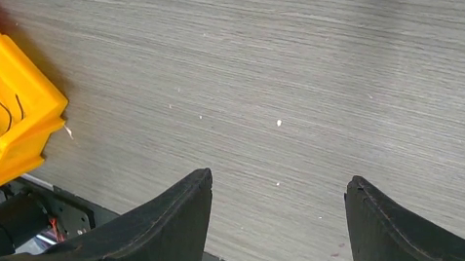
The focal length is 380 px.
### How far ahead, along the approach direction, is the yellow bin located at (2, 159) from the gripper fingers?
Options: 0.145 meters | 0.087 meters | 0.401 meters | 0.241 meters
0.145 meters

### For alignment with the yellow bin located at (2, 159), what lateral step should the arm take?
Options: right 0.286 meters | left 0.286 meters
left 0.286 meters

